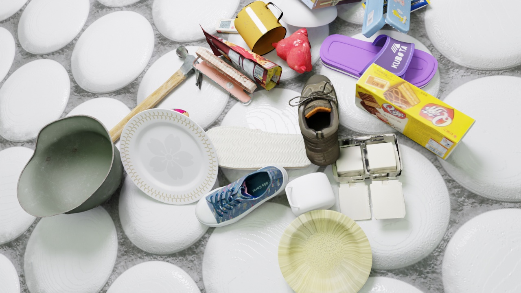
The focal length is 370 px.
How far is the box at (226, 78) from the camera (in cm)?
93.6
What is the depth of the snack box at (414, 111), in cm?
78.1
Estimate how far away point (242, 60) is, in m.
0.88
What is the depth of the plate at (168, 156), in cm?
86.2
